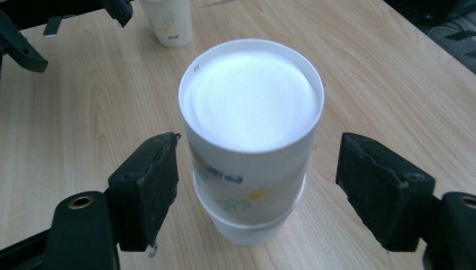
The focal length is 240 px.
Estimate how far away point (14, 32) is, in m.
0.15
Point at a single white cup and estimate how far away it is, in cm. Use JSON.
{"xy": [167, 21], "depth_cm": 32.1}
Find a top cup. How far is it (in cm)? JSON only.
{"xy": [249, 129], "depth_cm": 9.2}
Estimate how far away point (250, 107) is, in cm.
9.7
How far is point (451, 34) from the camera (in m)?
1.27
